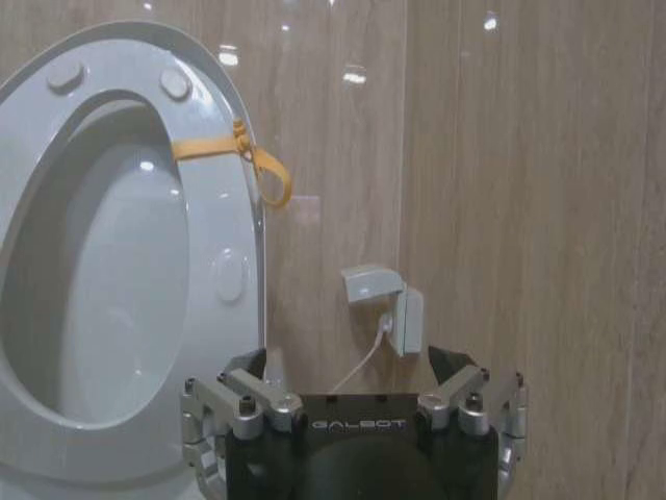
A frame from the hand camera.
70 cm — is the point at (179, 229) closer than that to the camera? Answer yes or no.
Yes
What's the distance between the point at (177, 216) and the point at (566, 121), in cm? No need to be exact.
50 cm
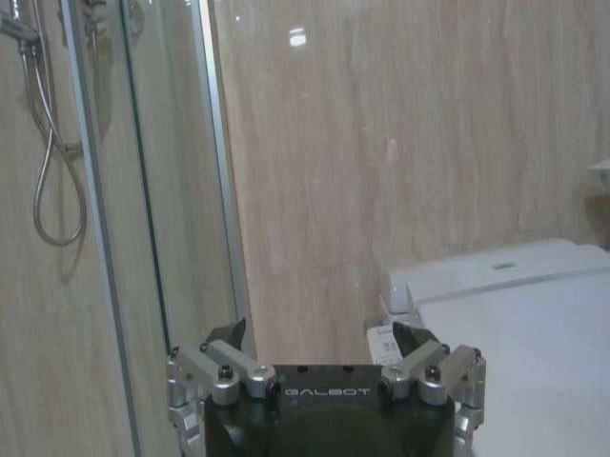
20 cm — is the point at (500, 402) closer than that to the camera? Answer yes or no.
No
What's the distance between the point at (442, 393) and the point at (146, 151), in cm? No need to be exact.
54 cm
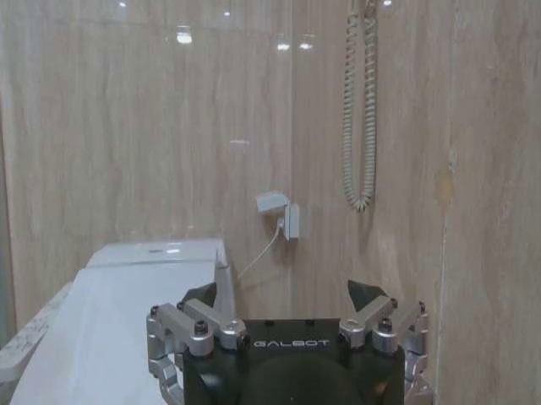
220 cm — is the point at (47, 168) closer than that to the camera? Answer yes or no.
Yes
What's the distance between the point at (35, 68) and the point at (47, 168), in cm? No need to be exact.
24 cm
